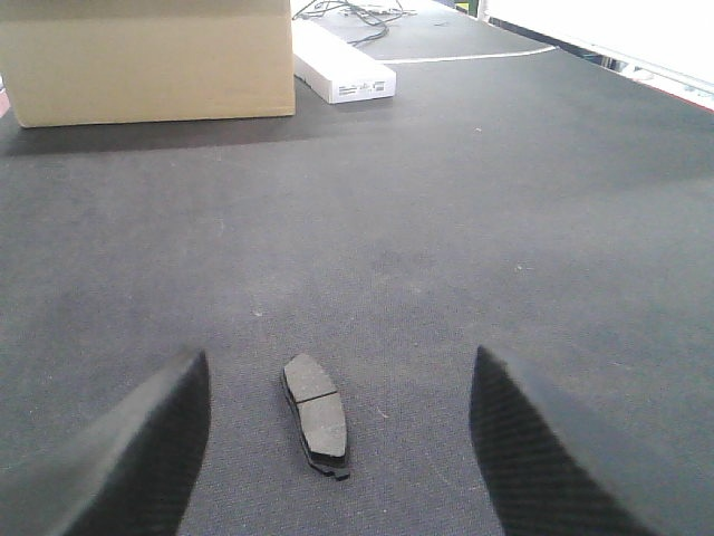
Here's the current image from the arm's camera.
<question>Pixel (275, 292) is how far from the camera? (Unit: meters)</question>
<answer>0.537 meters</answer>
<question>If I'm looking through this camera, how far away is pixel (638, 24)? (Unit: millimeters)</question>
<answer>1225 millimeters</answer>
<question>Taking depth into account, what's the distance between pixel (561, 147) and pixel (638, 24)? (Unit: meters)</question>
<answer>0.585 meters</answer>
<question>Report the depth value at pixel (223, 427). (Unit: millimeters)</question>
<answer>398 millimeters</answer>
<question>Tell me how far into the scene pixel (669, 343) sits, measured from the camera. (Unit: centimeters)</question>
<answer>47.8 centimeters</answer>
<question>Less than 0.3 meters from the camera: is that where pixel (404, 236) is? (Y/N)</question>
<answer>N</answer>
